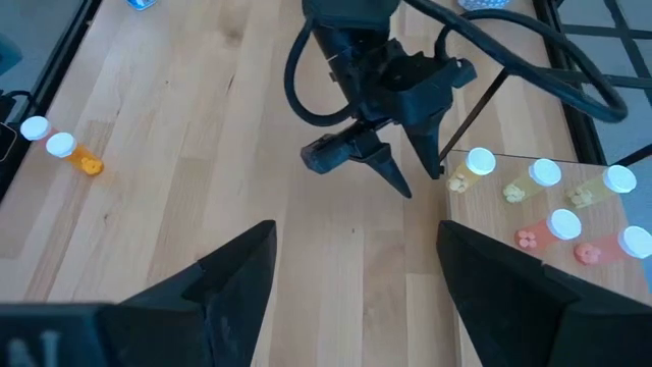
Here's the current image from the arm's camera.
### If I nudge the pink bottle at (626, 244) horizontally to decrease its separation from the gripper, does it move right or left?
Left

### Which side edge, right or left, could the white cap at (481, 159) reach only after the longer sideways trip?
Left

### Told to pick the object farther left in the photo, which should the robot choose: the white cap at (481, 159) or the orange white-capped bottle at (62, 147)?
The orange white-capped bottle

### Which side of the pink bottle at (626, 244), right or left in the camera view, faces away from the orange white-capped bottle at (62, 147)?
Right

### With y measured downward from the top of the image, whose center has the higher y number, the pink bottle at (626, 244) or the orange white-capped bottle at (62, 147)?
The pink bottle

